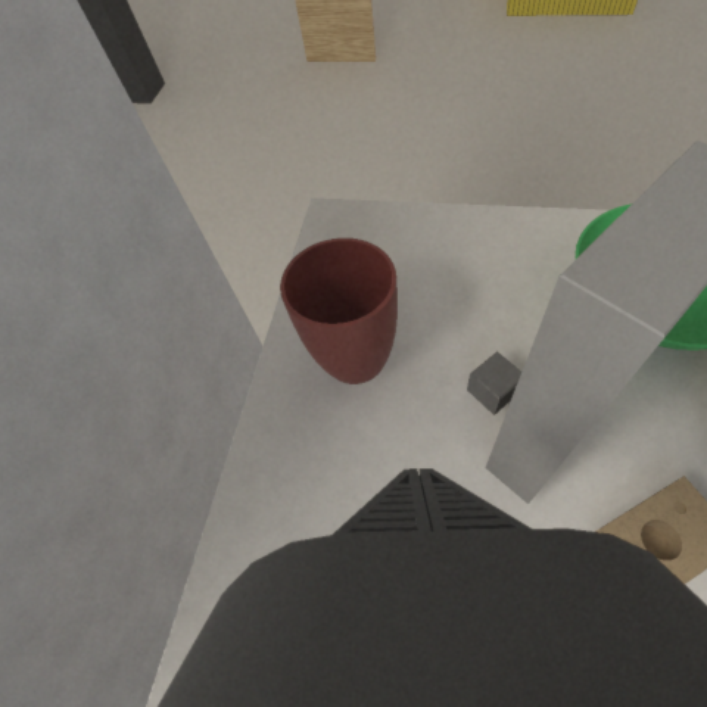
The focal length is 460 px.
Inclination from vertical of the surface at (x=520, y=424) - 0°
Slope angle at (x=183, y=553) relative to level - 90°
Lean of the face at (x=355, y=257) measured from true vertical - 1°
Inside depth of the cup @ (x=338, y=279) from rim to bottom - 10.4 centimeters
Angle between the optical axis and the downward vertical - 33°
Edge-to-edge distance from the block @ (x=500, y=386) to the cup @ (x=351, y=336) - 6.7 centimeters
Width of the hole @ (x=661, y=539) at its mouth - 2.6 centimeters
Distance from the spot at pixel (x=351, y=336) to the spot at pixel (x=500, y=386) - 12.9 centimeters
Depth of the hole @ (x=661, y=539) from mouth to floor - 1.8 centimeters
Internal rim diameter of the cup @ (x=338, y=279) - 7.8 centimeters
